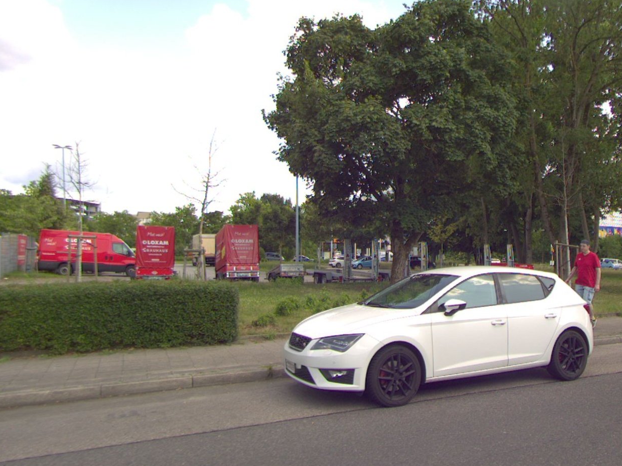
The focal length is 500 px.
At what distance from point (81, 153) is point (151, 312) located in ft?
31.6

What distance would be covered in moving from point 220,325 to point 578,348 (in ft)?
18.3

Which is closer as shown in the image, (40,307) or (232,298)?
(40,307)

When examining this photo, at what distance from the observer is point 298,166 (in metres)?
18.7

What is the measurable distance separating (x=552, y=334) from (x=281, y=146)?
1621cm

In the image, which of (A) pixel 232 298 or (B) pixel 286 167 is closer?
(A) pixel 232 298

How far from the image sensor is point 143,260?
20.2 metres

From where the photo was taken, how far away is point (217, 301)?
850cm

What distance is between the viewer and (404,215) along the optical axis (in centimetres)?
1787

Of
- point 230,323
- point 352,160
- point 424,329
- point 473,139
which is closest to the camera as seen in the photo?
point 424,329

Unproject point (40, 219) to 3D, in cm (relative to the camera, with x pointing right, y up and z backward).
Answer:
(-1516, 72, -3029)

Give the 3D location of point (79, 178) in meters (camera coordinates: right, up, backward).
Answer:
(-6.73, 1.53, -15.61)

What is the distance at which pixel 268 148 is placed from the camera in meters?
21.0

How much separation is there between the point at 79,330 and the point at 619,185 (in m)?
20.8

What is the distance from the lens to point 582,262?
10150 mm

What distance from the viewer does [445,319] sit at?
17.7ft

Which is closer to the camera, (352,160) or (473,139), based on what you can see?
(473,139)

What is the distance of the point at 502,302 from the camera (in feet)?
19.0

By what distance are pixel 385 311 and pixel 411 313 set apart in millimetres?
290

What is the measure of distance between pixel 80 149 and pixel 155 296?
30.5 feet

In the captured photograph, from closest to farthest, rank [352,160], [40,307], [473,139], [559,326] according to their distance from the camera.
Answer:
[559,326] < [40,307] < [473,139] < [352,160]

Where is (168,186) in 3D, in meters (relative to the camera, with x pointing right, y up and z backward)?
(-3.32, 1.05, -12.26)

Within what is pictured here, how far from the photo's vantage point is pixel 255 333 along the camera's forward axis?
8.92 metres
